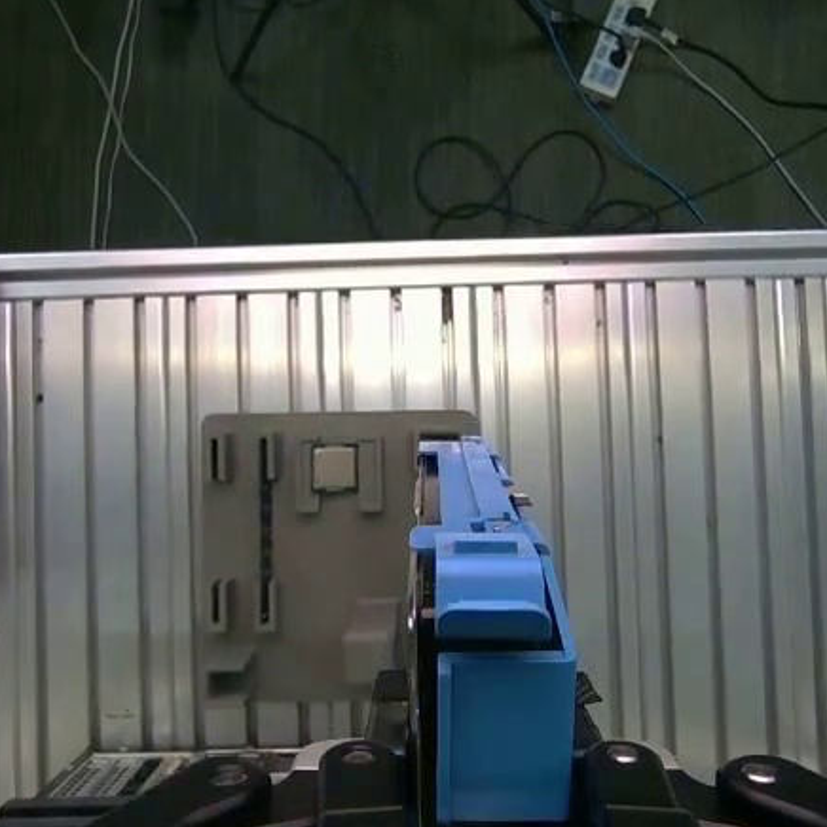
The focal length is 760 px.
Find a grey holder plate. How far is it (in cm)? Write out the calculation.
Location: (302, 598)
Edge pixels: (335, 699), (340, 415)
Span in the image = sqrt((340 - 335)^2 + (699 - 415)^2) = 284 px
Actual span ≈ 21.4 cm
Depth = focal length * actual span / span in the image = 760 * 21.4 / 284 = 57.3 cm
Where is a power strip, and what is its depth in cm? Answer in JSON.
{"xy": [617, 36], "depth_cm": 143.5}
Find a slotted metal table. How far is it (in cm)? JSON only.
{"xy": [736, 522], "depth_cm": 58.3}
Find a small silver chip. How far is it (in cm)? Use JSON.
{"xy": [332, 469], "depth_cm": 56.3}
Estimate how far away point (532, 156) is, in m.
1.447
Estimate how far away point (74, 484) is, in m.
0.578
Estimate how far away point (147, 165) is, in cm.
144.2
